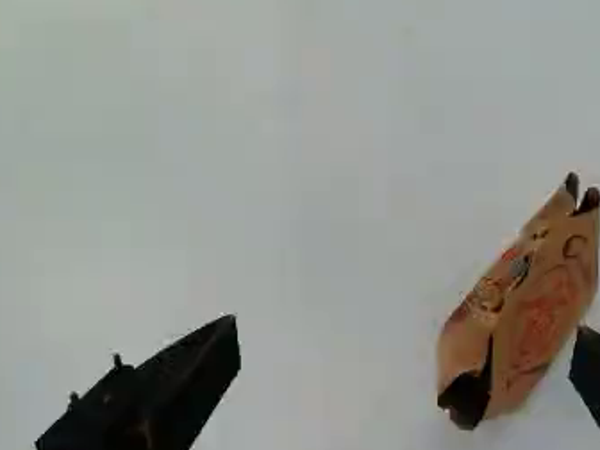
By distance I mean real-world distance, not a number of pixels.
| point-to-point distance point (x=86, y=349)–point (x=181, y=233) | 33.8 cm |
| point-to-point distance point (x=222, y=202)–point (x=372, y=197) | 38.3 cm |
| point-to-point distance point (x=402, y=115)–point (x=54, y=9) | 129.3 cm |
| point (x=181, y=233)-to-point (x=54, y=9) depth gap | 50.6 cm |
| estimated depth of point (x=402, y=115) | 104.4 cm |
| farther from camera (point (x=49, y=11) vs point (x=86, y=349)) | point (x=49, y=11) |
